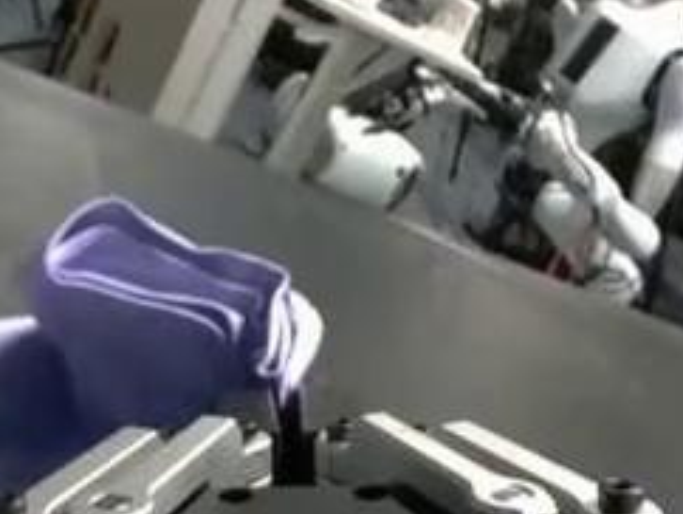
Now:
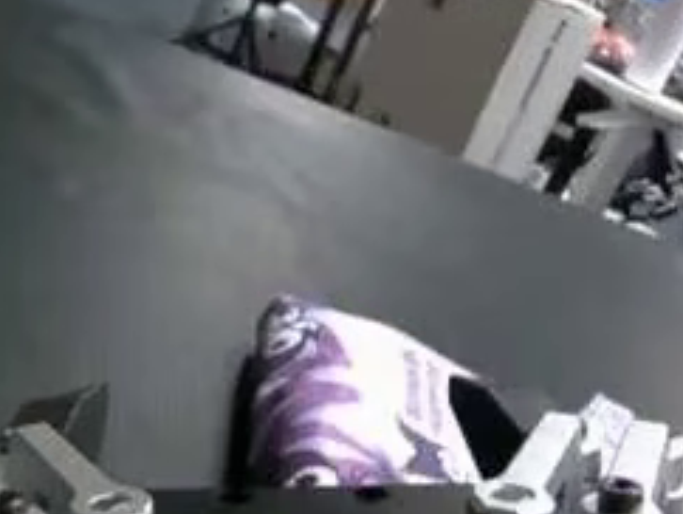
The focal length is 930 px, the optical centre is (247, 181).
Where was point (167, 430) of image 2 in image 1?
out of view
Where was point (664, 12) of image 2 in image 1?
out of view
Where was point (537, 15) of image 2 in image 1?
out of view
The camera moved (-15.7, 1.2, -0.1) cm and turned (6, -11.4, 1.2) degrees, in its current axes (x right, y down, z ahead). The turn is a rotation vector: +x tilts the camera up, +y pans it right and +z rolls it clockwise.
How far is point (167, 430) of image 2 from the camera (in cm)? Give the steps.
Same point in image 1: out of view, so can't triangulate
Depth ≈ 25.3 cm
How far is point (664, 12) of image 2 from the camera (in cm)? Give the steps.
Same point in image 1: out of view, so can't triangulate
Depth ≈ 145.0 cm
